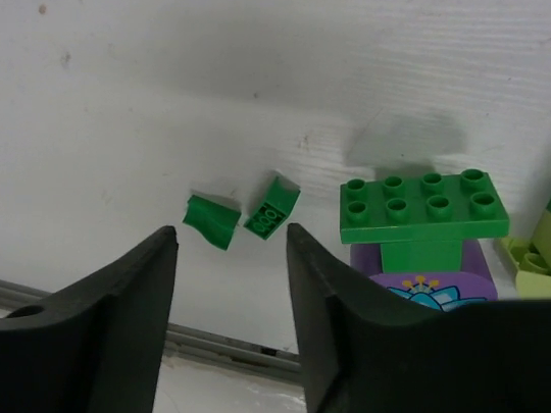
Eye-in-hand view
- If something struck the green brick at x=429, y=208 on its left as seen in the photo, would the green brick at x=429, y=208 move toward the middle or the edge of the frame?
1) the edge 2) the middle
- 1)
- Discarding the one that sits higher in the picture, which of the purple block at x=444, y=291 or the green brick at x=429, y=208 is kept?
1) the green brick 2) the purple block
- 2)
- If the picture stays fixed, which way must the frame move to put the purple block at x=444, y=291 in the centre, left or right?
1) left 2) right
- 2)
